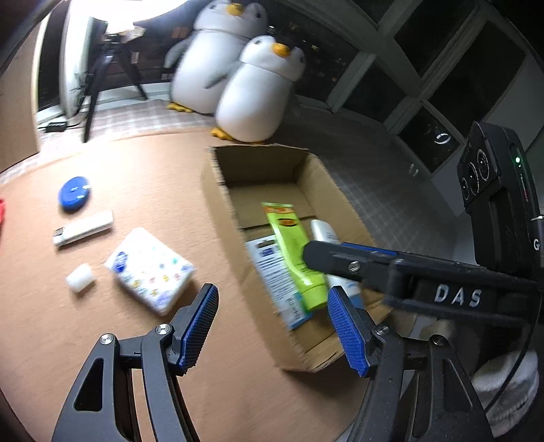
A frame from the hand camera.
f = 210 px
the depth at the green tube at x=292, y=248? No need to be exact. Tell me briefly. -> Close to 25 cm.
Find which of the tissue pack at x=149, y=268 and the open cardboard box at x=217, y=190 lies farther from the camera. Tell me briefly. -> The more distant is the open cardboard box.
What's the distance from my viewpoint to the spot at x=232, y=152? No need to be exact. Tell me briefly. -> The depth is 25 cm.
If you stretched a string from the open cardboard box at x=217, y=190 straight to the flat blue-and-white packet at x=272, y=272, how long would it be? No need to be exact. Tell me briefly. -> Close to 11 cm.
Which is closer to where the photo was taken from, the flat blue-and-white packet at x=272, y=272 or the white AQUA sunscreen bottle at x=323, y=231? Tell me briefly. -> Looks like the flat blue-and-white packet.
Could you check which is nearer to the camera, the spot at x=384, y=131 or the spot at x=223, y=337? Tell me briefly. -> It's the spot at x=223, y=337.
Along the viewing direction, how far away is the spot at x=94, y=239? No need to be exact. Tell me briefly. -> Approximately 17 cm.
